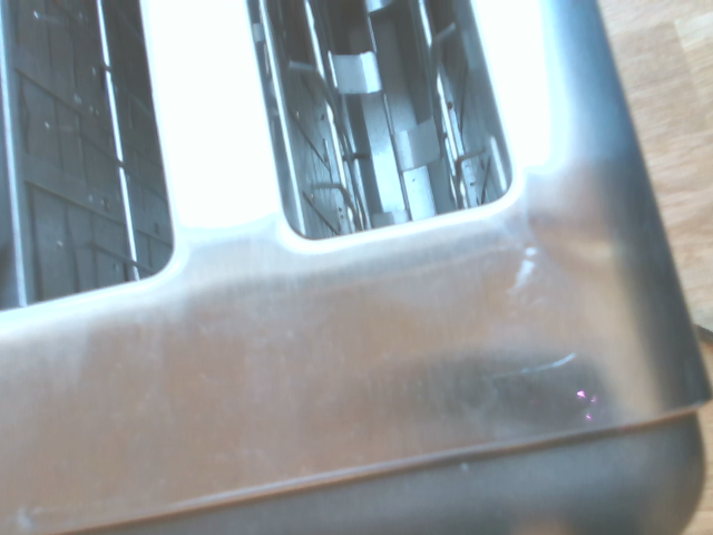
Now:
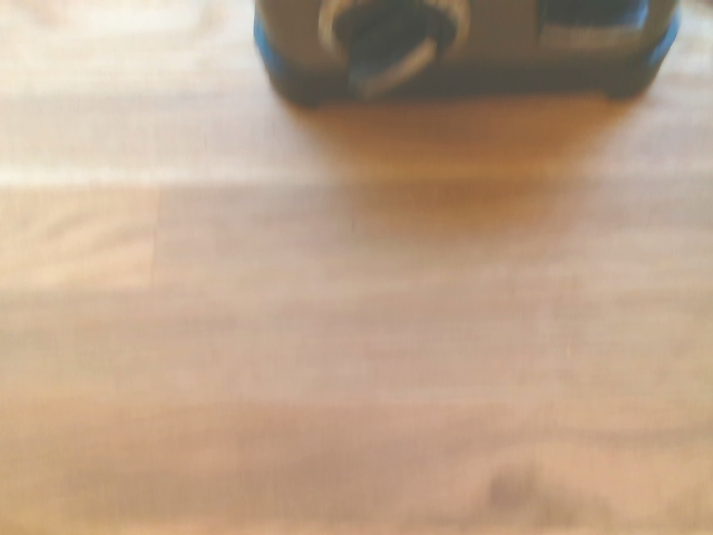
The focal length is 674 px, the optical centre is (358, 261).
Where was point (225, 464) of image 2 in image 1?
out of view
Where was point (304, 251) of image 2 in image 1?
out of view
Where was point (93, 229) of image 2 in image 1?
out of view
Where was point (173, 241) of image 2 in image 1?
out of view
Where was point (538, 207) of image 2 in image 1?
out of view
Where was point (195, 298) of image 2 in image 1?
out of view
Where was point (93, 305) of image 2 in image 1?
out of view
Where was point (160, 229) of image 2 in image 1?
out of view
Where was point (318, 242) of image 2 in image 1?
out of view
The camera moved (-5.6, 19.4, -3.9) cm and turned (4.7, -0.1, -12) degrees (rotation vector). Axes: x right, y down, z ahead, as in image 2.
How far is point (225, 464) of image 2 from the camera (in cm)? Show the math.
In image 1: out of view, so can't triangulate
Depth by eye: about 28.0 cm
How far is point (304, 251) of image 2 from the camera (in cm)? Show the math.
In image 1: out of view, so can't triangulate
Depth by eye: about 30.3 cm
